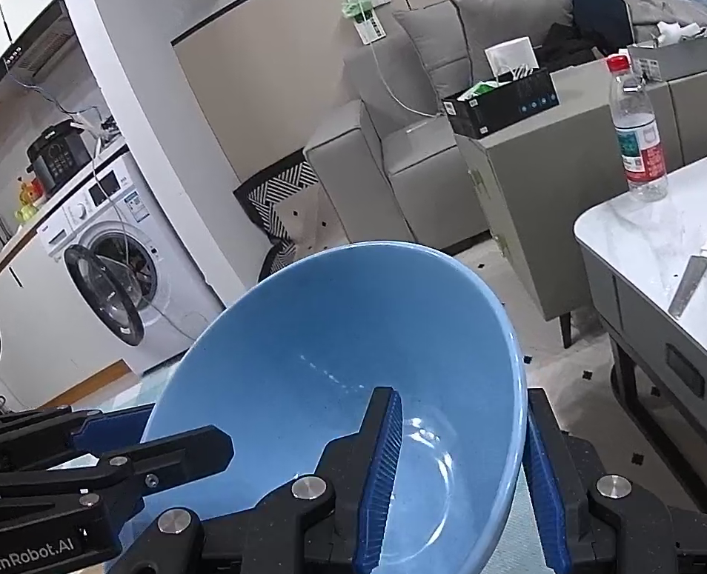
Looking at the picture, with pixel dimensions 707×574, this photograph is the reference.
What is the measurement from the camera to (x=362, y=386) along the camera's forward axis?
212 millimetres

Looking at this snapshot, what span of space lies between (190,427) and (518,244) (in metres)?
0.699

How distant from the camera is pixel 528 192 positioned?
0.704 metres

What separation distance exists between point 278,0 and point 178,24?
19.83 inches

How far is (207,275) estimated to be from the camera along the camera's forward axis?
1769 millimetres

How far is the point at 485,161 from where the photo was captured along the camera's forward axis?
722mm

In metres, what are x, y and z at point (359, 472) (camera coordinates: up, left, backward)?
(-0.037, 0.000, -0.087)

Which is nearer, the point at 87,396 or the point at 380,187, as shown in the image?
the point at 380,187

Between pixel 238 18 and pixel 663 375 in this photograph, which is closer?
pixel 663 375

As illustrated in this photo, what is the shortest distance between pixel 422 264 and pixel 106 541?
149 millimetres

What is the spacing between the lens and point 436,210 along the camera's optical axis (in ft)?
4.484

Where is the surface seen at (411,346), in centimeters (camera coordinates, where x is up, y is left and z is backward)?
(-2.5, -2.4, -19.0)

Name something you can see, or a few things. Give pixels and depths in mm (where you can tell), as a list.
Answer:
- knife (702, 260): 419 mm
- water bottle (639, 134)

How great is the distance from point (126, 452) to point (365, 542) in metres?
0.107

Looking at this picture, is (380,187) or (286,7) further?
(286,7)

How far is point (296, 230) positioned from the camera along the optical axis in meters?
2.232

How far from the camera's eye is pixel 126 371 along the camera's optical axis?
2077 millimetres

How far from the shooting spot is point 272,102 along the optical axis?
1946mm
